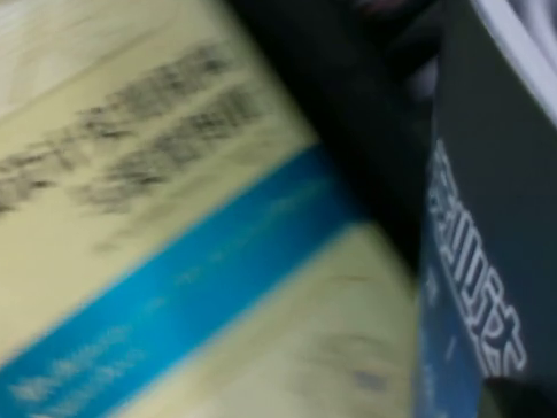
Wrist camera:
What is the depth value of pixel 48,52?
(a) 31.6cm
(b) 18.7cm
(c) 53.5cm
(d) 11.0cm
(a)

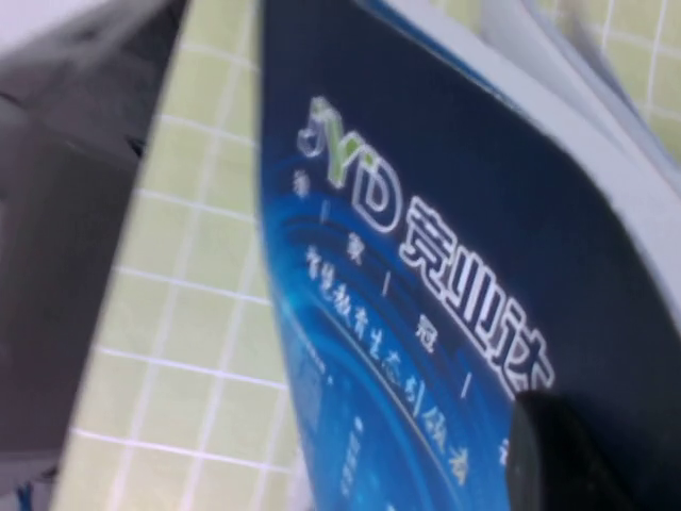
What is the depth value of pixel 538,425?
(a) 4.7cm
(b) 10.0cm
(b)

